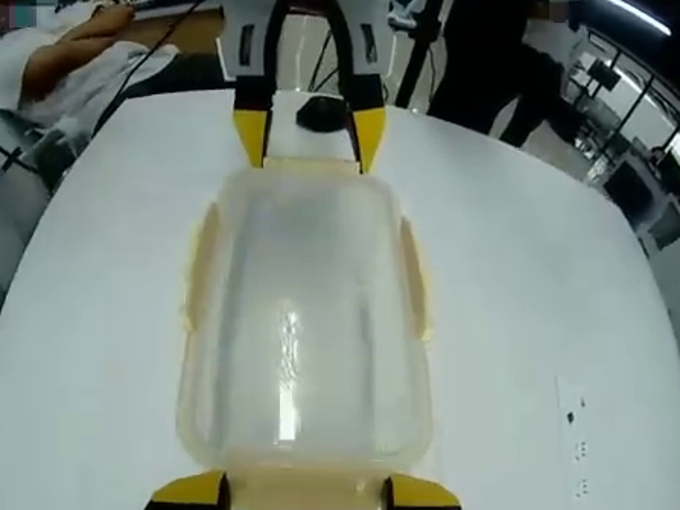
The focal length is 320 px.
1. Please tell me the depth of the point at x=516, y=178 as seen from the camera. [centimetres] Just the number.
48.2
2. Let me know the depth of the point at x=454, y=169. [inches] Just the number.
17.0
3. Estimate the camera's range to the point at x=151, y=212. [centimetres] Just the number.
27.8
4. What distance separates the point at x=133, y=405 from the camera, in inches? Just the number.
6.8
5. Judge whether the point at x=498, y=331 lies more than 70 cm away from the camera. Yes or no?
no
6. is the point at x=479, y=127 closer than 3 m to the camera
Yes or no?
yes
